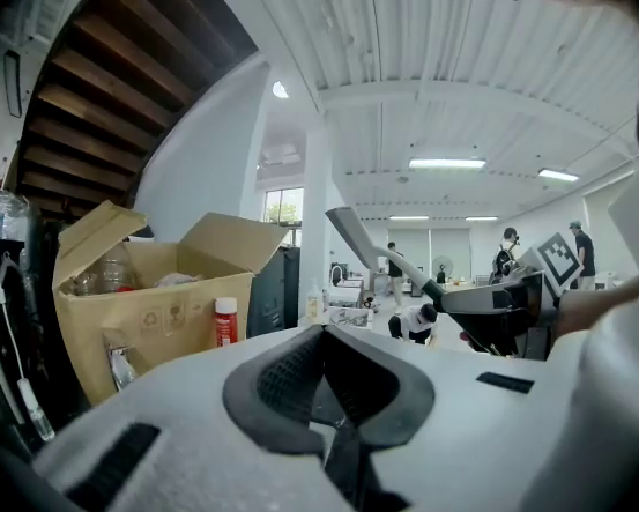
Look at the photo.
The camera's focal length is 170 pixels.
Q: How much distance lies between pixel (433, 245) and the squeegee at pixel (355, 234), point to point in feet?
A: Between pixel (433, 245) and the squeegee at pixel (355, 234), the distance is 19.3 ft.
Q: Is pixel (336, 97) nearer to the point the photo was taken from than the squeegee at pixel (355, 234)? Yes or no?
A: no
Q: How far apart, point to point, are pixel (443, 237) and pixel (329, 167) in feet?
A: Measured in 3D, the distance from pixel (443, 237) to pixel (329, 167) is 16.0 ft.
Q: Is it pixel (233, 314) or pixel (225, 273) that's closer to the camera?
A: Between pixel (233, 314) and pixel (225, 273), the one closer to the camera is pixel (233, 314).
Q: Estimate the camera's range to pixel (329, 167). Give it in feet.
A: The camera sees pixel (329, 167) at a depth of 5.8 ft.
